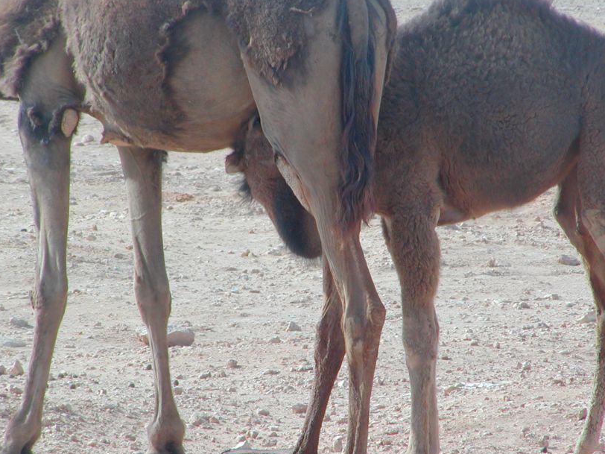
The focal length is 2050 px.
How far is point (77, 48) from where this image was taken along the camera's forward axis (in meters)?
9.94

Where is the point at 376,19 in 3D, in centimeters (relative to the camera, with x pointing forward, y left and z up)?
(953, -34, 97)

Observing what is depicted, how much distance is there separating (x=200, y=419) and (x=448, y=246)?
10.4m

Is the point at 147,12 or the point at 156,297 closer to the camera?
the point at 147,12

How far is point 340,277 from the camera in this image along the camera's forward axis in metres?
9.55

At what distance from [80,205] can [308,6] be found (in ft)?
61.6

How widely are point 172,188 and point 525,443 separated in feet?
55.9

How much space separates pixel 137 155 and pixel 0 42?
1277 mm

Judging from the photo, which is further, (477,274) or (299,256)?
(477,274)

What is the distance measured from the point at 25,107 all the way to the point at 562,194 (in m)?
3.67

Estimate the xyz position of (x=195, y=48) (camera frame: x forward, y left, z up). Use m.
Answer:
(9.31, 0.49, 0.81)

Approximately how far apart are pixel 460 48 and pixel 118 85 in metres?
2.97

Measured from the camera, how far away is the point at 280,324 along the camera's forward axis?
1831 centimetres

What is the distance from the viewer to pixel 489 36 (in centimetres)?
1199

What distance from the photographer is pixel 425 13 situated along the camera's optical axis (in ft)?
41.3

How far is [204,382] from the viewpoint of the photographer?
1523cm

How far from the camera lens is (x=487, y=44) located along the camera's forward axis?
11950mm

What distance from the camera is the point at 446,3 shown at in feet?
40.8

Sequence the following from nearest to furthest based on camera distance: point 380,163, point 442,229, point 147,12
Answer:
point 147,12 < point 380,163 < point 442,229

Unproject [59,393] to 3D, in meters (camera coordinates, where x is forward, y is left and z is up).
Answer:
(13.67, 1.62, -1.11)

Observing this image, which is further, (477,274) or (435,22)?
(477,274)

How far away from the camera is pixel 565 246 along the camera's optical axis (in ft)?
79.6

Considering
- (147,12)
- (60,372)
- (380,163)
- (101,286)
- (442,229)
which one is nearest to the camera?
(147,12)
